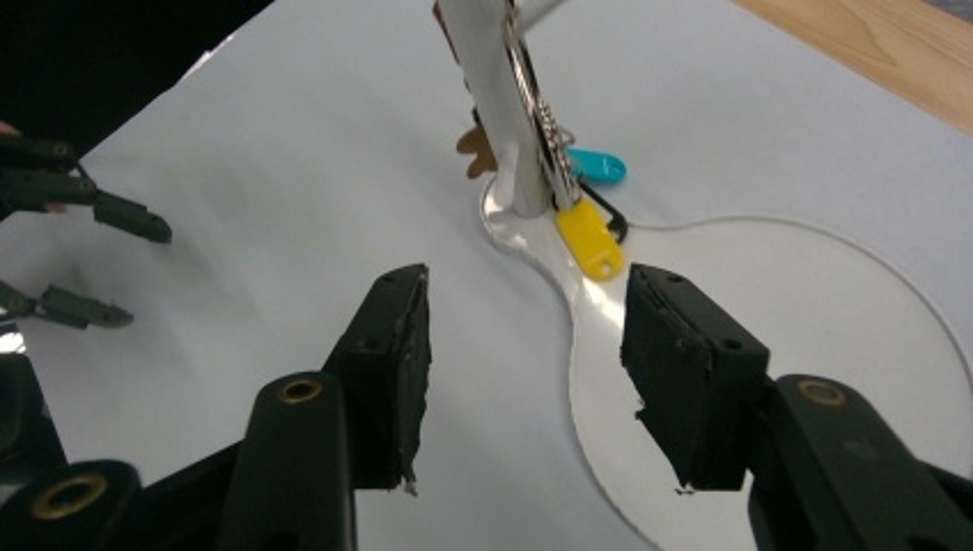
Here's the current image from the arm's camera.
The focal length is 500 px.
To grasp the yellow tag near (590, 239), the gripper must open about 2.3 centimetres.
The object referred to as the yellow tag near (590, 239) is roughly 4.2 centimetres long.
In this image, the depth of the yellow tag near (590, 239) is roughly 26.3 centimetres.
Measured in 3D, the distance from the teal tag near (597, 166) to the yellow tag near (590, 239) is 4.8 centimetres.
